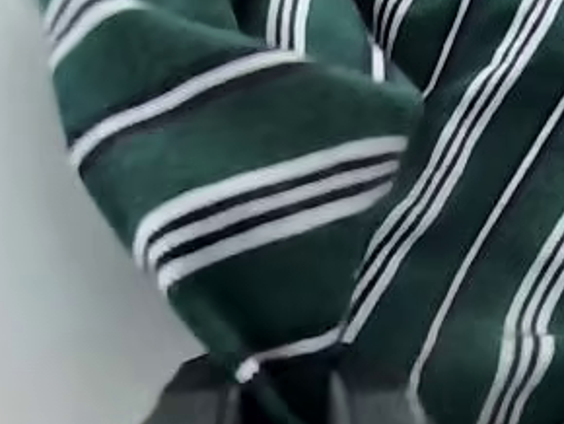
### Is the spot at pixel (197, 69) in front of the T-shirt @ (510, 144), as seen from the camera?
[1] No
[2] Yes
[2]

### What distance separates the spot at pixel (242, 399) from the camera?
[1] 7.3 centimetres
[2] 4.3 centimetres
[1]

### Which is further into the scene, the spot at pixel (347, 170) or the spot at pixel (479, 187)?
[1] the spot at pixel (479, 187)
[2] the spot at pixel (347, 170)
[1]

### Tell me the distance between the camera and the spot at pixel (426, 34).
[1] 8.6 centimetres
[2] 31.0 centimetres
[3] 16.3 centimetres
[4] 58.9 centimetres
[3]

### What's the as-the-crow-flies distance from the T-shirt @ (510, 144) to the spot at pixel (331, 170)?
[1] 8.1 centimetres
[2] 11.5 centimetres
[1]

